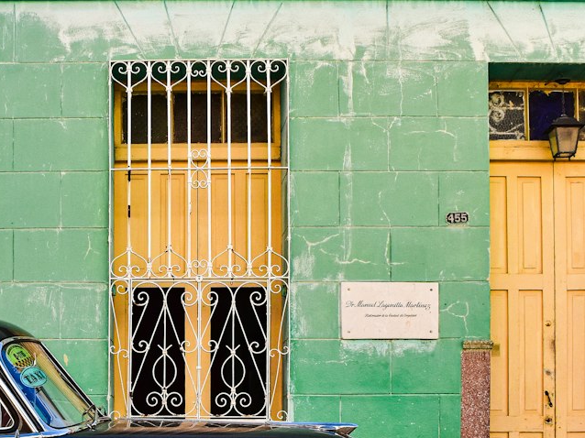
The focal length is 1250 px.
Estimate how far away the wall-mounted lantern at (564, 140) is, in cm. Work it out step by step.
Endpoints: (565, 114), (565, 160)
Physical size: about 30.7 cm
Apparent size = 160 - 114 = 46 px
Distance = focal length * physical size / apparent size = 1250 * 30.7 / 46 = 834.2 cm
